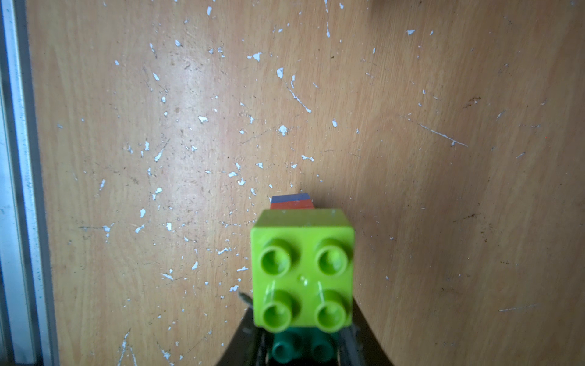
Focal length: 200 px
Lining my fingers up with the lime brick at pixel (x=303, y=242) takes a sideways move of 0.2 cm to the right.
Aligning the fingers with the lime brick at pixel (x=303, y=242), as seen in the wrist camera, takes a vertical move of 4.5 cm up.
The distance from the camera to the lime brick at pixel (x=303, y=242) is 6.2 cm.
